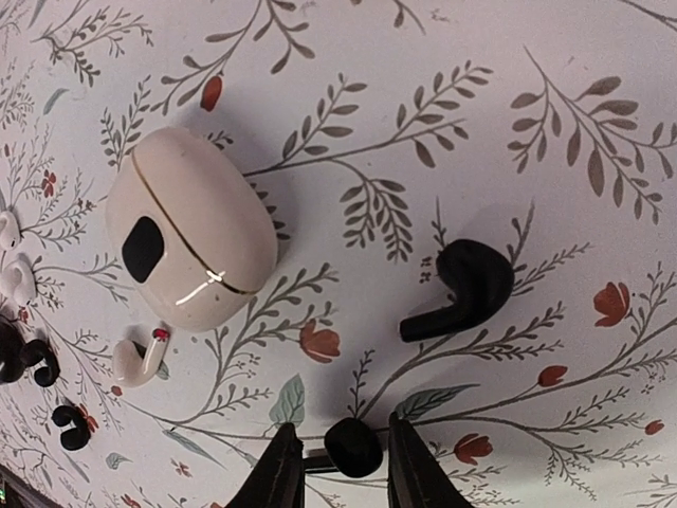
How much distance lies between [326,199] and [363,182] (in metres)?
0.01

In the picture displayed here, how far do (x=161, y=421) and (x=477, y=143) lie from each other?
0.496 ft

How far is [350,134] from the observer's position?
87 mm

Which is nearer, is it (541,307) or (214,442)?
(541,307)

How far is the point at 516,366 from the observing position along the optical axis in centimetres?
8.4

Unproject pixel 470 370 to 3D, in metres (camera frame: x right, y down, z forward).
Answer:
(0.034, 0.032, 0.088)

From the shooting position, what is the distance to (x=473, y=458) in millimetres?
91

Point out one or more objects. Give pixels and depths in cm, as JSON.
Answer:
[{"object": "white earbud", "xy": [138, 359], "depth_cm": 11.6}, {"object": "tiny black earbud", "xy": [352, 447], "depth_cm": 9.4}, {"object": "cream case", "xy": [190, 243], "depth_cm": 7.8}]

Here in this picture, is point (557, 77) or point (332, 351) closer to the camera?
point (557, 77)

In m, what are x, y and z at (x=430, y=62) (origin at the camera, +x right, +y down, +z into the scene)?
(0.022, -0.046, 0.079)

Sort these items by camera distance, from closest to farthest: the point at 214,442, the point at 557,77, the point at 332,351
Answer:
the point at 557,77
the point at 332,351
the point at 214,442

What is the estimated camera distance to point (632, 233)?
7.1 centimetres

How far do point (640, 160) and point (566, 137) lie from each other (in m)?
0.02

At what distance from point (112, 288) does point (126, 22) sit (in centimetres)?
10.4

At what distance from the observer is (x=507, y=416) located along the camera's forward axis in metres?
0.09

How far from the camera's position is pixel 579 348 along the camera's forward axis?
0.258ft

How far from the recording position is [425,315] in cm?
8.3

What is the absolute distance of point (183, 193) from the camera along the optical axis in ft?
0.26
